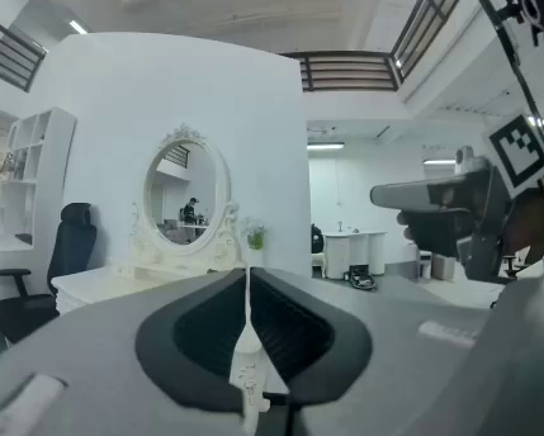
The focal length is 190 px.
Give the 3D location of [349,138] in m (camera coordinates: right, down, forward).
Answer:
(1.692, -1.628, 3.734)

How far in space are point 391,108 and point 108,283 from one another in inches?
156.10

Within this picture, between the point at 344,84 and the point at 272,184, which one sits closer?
the point at 272,184

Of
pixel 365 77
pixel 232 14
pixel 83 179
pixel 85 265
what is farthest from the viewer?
pixel 232 14

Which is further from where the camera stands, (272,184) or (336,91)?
(336,91)

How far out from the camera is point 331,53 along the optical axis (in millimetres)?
2620

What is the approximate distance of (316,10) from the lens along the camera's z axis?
296.6cm

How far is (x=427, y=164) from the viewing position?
358.1cm

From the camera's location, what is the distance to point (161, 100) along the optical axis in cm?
97.5

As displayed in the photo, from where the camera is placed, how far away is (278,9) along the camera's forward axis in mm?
2958

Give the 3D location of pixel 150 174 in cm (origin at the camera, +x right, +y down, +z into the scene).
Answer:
(-70.6, -23.1, 95.8)

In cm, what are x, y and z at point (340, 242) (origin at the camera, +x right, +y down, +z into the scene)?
(127.9, 48.5, 360.0)

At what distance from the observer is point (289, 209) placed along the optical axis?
0.943 m

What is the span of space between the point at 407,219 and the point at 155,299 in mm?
247

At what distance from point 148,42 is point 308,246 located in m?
2.002

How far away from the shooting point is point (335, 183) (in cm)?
381.1

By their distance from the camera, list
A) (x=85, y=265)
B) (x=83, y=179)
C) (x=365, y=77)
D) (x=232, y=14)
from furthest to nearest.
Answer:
(x=232, y=14) → (x=365, y=77) → (x=83, y=179) → (x=85, y=265)

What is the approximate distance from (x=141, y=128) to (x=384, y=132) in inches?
153.22

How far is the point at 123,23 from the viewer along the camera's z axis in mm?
2333

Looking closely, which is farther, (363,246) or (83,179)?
(363,246)

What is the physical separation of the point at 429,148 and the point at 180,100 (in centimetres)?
495.2

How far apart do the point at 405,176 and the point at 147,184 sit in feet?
14.846

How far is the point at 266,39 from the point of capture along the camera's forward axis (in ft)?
11.653
